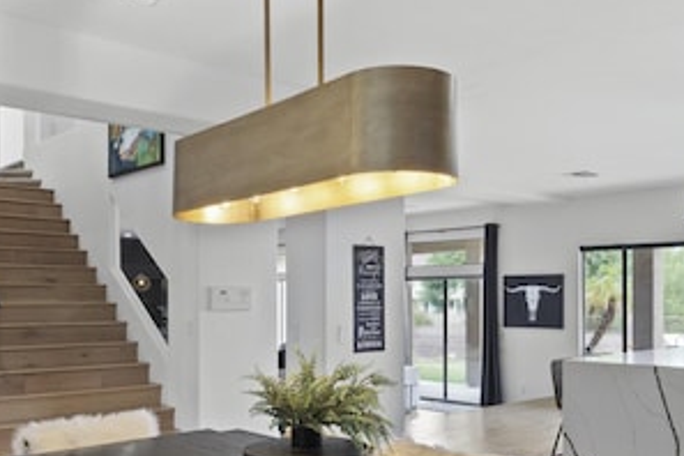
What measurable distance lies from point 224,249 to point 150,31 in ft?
6.70

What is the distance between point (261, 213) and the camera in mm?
2683

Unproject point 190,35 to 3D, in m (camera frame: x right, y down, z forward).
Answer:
(-0.82, -1.02, 4.27)

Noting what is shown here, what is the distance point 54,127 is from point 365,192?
24.0ft

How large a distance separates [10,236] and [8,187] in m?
1.09

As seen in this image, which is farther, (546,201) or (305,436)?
(546,201)

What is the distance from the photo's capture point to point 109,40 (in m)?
4.40

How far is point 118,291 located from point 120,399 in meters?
1.28

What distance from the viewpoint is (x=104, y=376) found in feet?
20.2

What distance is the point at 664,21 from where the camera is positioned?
3.92m

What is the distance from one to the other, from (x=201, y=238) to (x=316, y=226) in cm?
115

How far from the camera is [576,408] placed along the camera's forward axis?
4460 millimetres

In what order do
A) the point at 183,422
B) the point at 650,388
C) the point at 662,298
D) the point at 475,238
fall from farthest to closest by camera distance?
1. the point at 475,238
2. the point at 662,298
3. the point at 183,422
4. the point at 650,388

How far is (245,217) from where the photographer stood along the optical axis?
9.01 feet

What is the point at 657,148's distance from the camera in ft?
22.3

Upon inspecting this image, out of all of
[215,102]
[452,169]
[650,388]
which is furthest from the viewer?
[215,102]

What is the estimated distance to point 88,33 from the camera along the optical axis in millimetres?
4309

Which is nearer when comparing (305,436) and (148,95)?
(305,436)

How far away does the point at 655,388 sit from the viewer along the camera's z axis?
4091 mm

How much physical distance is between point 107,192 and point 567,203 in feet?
19.0

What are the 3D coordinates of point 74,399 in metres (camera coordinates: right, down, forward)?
(-2.05, 1.34, 5.77)

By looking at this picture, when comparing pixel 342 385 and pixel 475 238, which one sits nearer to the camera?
pixel 342 385

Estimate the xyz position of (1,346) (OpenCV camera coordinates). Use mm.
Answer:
(-2673, 953, 5968)
